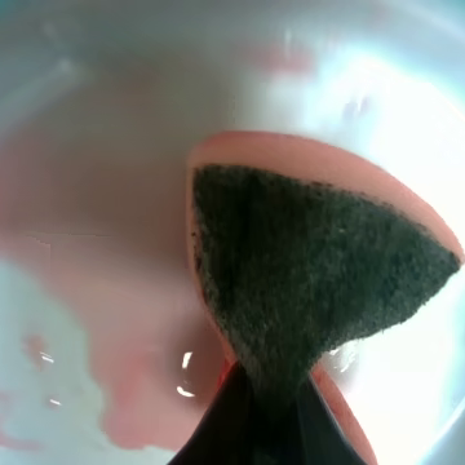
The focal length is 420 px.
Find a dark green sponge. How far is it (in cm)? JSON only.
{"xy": [322, 269], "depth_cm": 7.4}
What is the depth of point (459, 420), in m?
0.14
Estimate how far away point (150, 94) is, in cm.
9.4
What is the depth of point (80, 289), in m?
0.11
